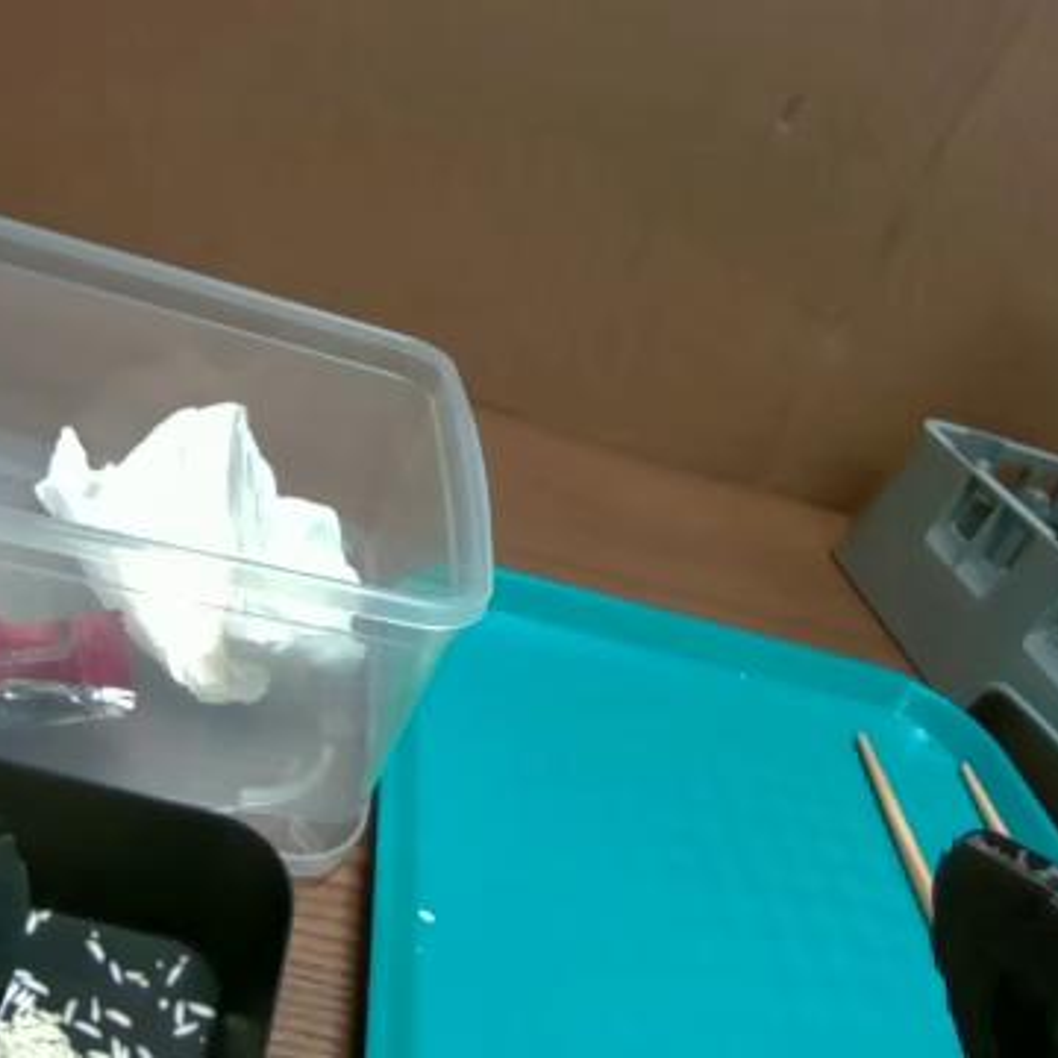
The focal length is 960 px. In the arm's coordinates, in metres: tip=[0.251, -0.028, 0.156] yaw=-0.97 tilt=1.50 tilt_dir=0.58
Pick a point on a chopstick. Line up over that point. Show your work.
Chopstick: pixel (871, 759)
Where the gripper would land: below the picture
Offset right in the picture ≈ 0.243 m
Offset up in the picture ≈ 0.258 m
Picture right, in the arm's axes = (cos(yaw), sin(yaw)) = (cos(-0.97), sin(-0.97)) = (0.565, -0.825)
Picture up, in the arm's axes = (-sin(yaw), cos(yaw)) = (0.825, 0.565)
Move = offset right · picture right + offset up · picture up = 0.243 · (0.565, -0.825) + 0.258 · (0.825, 0.565) = (0.350, -0.055) m
Goal = tip + move = (0.251, -0.028) + (0.350, -0.055) = (0.601, -0.083) m
Length of the move = √(0.350² + (-0.055)²) = 0.354 m
Already lined up (within 0.02 m)? 0.354 ≥ 0.02, so no
